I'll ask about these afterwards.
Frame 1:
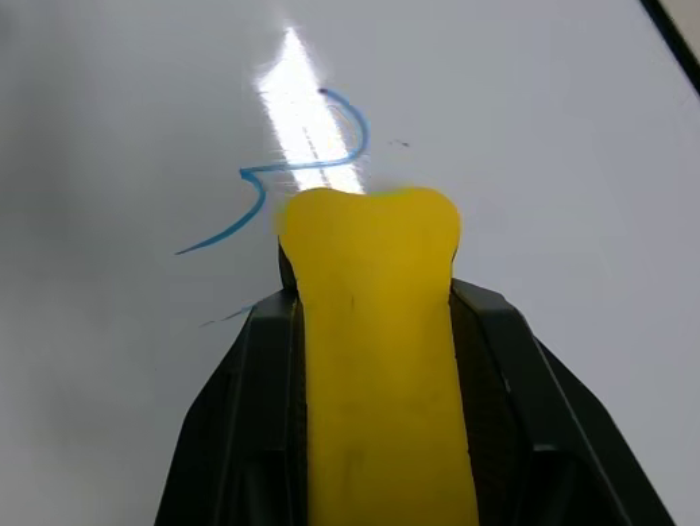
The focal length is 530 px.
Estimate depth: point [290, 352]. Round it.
7 cm
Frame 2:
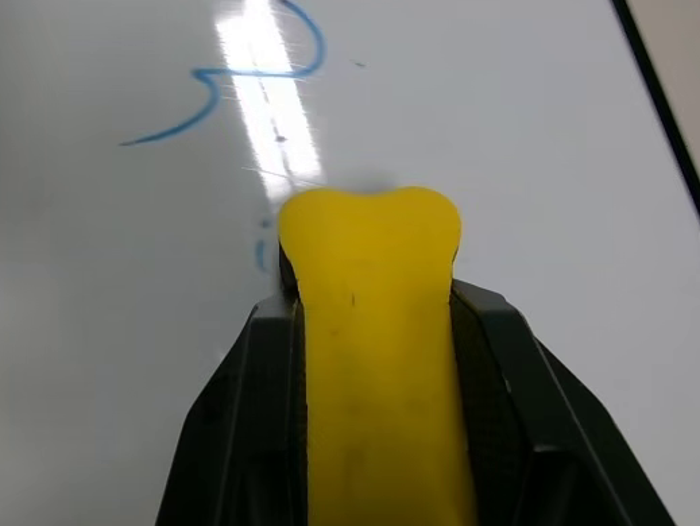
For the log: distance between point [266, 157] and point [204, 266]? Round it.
3 cm
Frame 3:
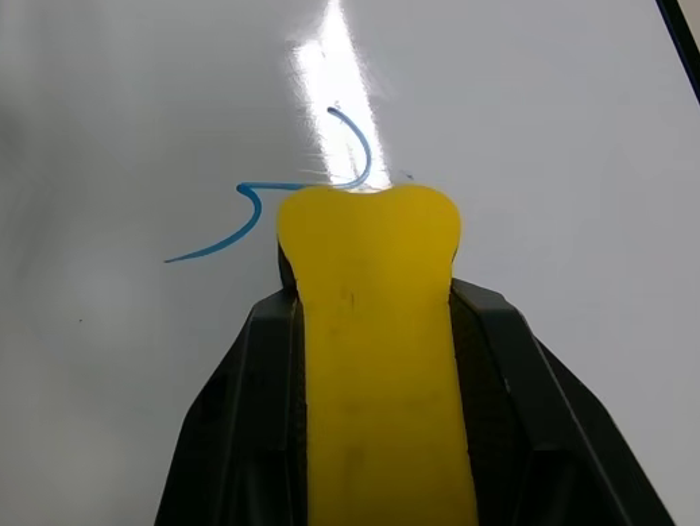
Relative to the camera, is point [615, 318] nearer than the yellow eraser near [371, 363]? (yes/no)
No
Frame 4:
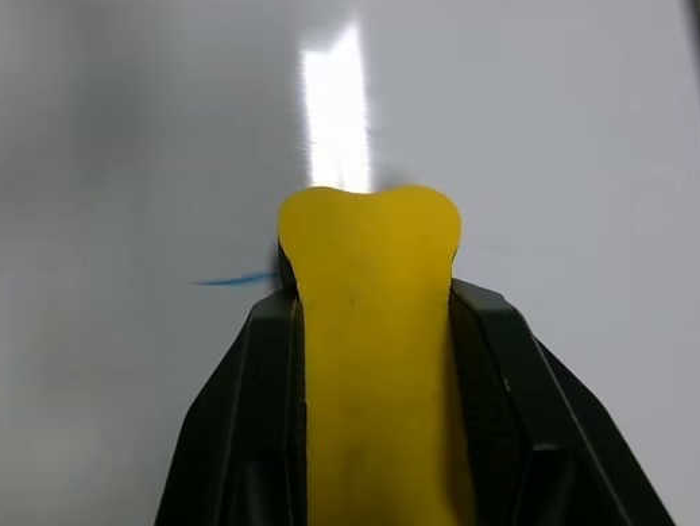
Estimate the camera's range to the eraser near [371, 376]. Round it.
8 cm
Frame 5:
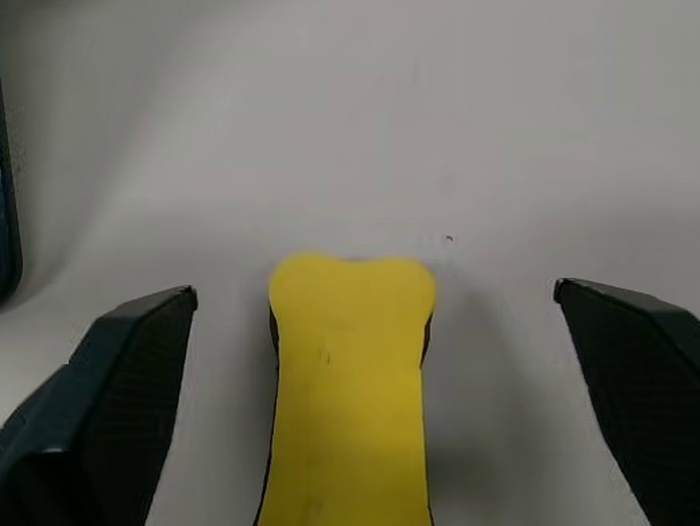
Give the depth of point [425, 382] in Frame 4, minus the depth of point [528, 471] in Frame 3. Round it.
2 cm
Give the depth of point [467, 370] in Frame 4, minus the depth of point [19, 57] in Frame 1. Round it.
-5 cm
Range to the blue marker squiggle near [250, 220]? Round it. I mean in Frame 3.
12 cm
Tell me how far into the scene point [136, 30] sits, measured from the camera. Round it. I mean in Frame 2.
12 cm
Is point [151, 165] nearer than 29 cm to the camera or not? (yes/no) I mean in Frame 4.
Yes
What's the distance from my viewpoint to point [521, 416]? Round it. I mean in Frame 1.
6 cm
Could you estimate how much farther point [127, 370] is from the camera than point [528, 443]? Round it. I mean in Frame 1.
5 cm
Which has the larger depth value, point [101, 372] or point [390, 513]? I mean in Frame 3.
Point [101, 372]
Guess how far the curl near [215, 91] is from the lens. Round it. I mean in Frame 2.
12 cm
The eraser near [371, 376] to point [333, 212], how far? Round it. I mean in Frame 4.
3 cm
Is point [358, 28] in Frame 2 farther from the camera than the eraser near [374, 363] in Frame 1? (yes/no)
Yes
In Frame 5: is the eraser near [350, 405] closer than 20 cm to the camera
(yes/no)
Yes
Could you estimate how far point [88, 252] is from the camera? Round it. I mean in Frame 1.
12 cm
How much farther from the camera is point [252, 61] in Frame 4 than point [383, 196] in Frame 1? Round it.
3 cm
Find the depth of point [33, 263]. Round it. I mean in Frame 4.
11 cm
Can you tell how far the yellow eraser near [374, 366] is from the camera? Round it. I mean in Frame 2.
8 cm
